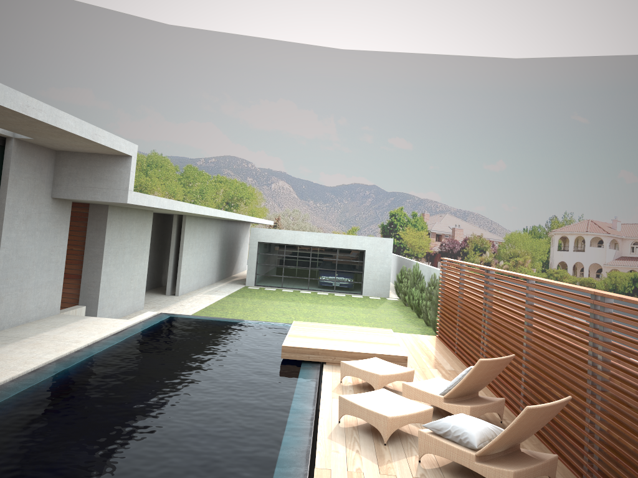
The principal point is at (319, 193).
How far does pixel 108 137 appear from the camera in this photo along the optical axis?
9519mm

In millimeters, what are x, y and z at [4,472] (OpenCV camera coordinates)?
(-2486, 2211, 4355)

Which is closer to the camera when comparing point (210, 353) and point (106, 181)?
point (210, 353)

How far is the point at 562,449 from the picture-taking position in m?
5.51

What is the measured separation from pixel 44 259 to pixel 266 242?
52.5 ft

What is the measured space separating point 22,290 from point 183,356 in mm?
3589

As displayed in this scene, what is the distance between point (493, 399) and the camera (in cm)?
652

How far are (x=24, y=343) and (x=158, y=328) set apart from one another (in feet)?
8.34

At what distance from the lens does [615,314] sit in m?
4.79

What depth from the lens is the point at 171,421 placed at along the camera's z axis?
18.9 feet

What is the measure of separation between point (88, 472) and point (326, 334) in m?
5.93

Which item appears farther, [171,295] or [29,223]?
[171,295]

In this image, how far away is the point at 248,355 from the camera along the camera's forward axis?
29.4ft

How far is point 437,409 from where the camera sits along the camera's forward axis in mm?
6842

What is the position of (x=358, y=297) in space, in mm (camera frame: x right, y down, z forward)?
(1783, 4737, 24817)

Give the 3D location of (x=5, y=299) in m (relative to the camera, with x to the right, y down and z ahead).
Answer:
(-5.35, 1.83, 9.41)

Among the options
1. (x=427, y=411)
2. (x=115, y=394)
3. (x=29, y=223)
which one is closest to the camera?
(x=427, y=411)

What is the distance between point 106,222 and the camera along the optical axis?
43.8 feet

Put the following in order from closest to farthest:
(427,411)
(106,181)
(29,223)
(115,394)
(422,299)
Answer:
(427,411) < (115,394) < (29,223) < (106,181) < (422,299)

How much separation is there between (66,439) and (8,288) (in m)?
5.36

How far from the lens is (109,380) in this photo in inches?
276

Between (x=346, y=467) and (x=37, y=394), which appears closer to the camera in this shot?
(x=346, y=467)

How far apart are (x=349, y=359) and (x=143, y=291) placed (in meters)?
9.50
